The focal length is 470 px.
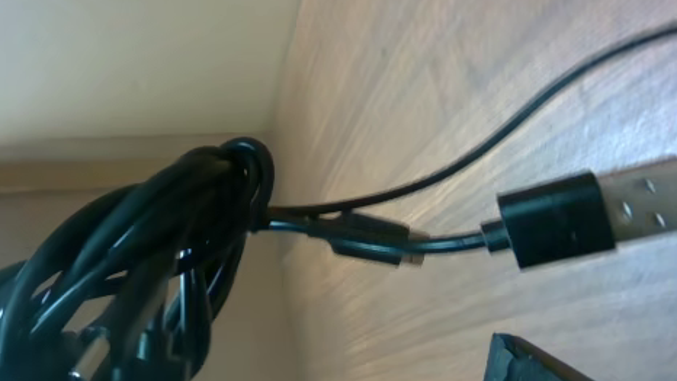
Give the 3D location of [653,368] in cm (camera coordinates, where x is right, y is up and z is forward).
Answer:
(12.8, -7.3, 20.6)

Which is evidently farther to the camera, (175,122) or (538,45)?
(175,122)

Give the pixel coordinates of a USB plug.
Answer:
(594,214)

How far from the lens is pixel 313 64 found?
0.64 m

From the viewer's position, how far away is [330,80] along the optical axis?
1.864 feet

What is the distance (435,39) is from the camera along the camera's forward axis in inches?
13.52

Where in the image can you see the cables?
(146,265)

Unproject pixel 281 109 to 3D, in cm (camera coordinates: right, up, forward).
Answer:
(-10.5, 14.6, 84.4)

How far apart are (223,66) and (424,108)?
50.1cm

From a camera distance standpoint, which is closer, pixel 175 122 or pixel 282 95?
pixel 282 95

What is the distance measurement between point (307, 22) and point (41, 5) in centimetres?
35.3

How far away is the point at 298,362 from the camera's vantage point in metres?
0.84

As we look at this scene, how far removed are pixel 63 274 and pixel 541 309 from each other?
0.24 m

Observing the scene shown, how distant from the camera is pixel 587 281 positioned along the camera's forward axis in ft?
0.77

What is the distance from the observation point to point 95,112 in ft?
2.65

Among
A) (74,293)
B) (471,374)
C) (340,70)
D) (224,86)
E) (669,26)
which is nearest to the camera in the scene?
(74,293)

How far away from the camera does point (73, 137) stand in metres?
0.87

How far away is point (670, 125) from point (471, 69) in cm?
13.3

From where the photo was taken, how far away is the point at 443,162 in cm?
34.5
